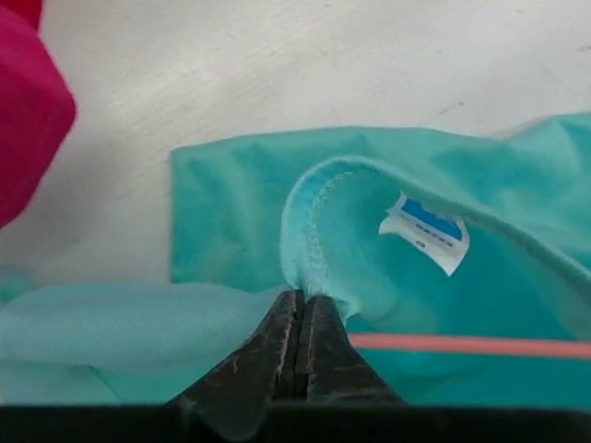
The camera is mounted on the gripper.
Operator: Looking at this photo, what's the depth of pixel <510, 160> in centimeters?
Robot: about 36.9 cm
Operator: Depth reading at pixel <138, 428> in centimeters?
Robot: about 3.5 cm
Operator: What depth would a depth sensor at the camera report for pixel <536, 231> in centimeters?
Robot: about 37.6 cm
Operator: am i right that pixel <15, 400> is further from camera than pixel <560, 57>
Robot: no
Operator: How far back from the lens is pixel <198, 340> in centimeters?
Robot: about 26.5 cm
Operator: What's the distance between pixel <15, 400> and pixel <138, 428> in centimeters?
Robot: about 34.4 cm
